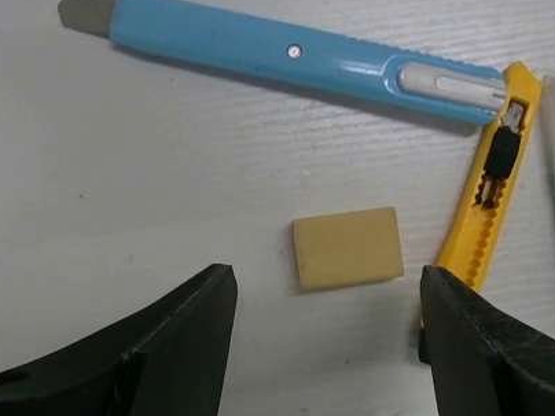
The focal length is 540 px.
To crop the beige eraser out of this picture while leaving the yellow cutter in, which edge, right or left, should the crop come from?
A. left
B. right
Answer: A. left
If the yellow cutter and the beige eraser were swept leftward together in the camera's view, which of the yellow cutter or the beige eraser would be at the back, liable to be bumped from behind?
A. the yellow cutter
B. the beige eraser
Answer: A. the yellow cutter
